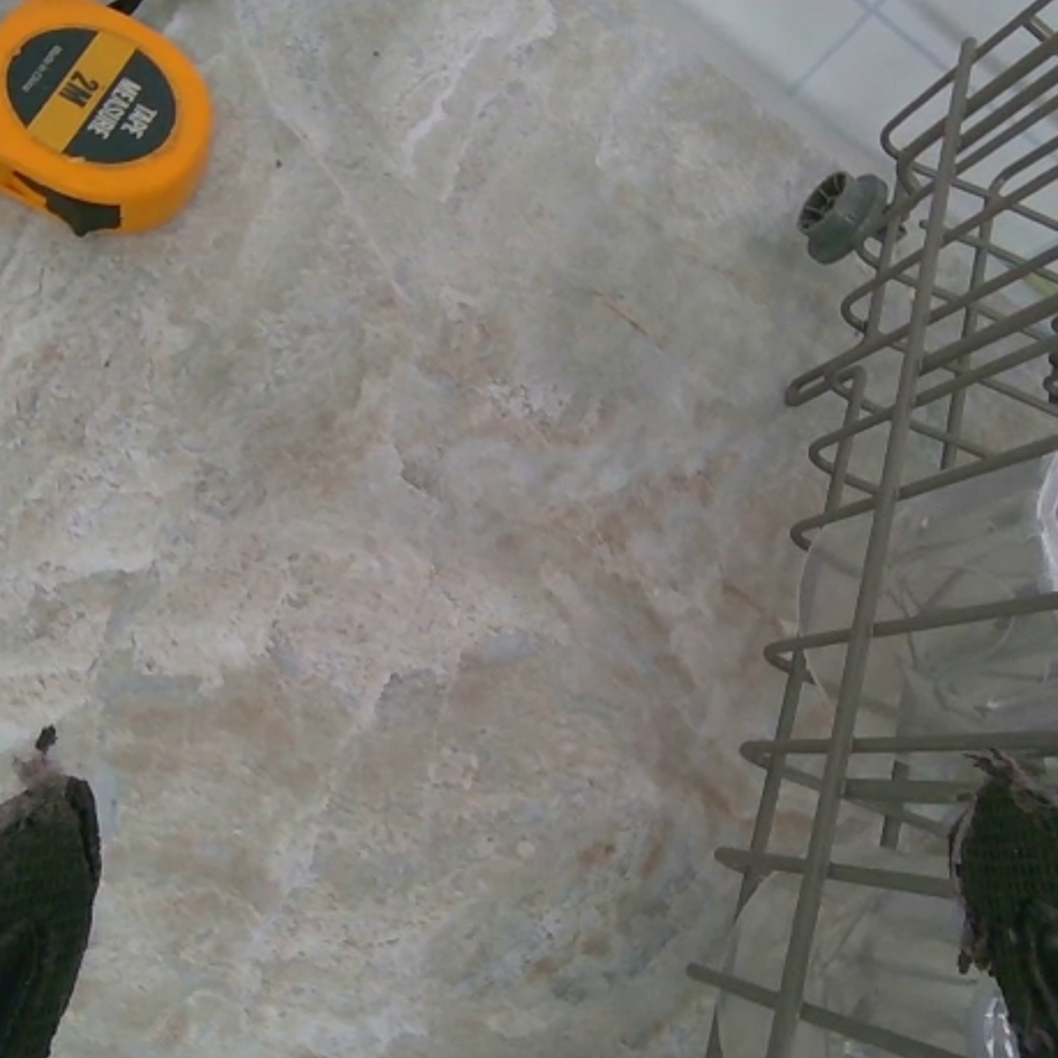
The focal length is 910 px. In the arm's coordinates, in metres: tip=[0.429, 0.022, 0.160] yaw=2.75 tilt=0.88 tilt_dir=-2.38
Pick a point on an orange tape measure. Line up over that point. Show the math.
Orange tape measure: pixel (72, 112)
Where the gripper would land: (262, 808)
Error right in the picture ≈ -0.066 m
Error up in the picture ≈ 0.173 m
Picture right, in the arm's axes = (cos(yaw), sin(yaw)) = (cos(2.75), sin(2.75)) = (-0.924, 0.382)
Picture up, in the arm's axes = (-sin(yaw), cos(yaw)) = (-0.382, -0.924)
Move = error right · picture right + error up · picture up = -0.066 · (-0.924, 0.382) + 0.173 · (-0.382, -0.924) = (-0.005, -0.185) m
Goal = tip + move = (0.429, 0.022) + (-0.005, -0.185) = (0.424, -0.163) m
Length of the move = √((-0.005)² + (-0.185)²) = 0.185 m
Lined up already (within 0.02 m)? 0.185 ≥ 0.02, so no
